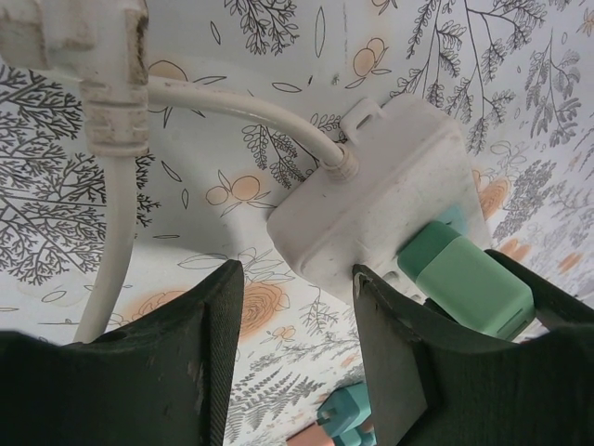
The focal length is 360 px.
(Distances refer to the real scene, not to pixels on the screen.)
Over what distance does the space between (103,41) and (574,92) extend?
0.24 metres

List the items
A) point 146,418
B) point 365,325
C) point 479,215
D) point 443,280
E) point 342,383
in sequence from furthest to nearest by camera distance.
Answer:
point 342,383 → point 479,215 → point 443,280 → point 365,325 → point 146,418

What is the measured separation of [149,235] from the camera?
0.13 meters

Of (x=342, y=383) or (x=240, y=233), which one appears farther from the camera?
(x=342, y=383)

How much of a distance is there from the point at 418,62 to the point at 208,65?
81mm

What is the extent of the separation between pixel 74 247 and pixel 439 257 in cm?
13.3

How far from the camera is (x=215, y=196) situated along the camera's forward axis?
0.426 ft

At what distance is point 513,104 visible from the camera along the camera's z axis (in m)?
0.18

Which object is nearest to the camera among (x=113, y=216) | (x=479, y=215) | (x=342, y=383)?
(x=113, y=216)

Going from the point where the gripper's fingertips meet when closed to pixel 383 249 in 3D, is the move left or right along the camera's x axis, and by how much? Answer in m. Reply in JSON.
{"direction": "right", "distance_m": 0.036}

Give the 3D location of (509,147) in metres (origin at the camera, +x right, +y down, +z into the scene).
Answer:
(0.125, -0.044, 0.208)

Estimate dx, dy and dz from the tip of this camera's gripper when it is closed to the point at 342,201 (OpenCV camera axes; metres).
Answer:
(0.016, -0.027, -0.020)

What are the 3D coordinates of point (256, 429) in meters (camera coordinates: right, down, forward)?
(-0.031, 0.173, 0.303)

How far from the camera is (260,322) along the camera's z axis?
198mm

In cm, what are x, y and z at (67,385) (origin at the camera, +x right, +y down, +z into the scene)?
(-2.7, 2.0, 4.4)

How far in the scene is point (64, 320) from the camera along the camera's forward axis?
0.13 meters

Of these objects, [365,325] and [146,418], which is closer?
[146,418]

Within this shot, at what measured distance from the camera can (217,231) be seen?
14.1 centimetres

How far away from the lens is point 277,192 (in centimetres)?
14.3

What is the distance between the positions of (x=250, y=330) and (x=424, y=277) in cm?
9.9

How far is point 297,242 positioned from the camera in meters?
0.13

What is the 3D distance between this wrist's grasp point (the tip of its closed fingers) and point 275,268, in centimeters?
2.7

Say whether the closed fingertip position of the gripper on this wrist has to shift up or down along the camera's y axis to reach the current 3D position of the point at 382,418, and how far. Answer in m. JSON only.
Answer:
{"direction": "down", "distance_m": 0.031}

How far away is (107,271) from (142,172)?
0.109ft

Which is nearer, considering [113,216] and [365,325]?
[113,216]

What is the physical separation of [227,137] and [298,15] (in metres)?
0.04

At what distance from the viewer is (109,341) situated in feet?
0.23
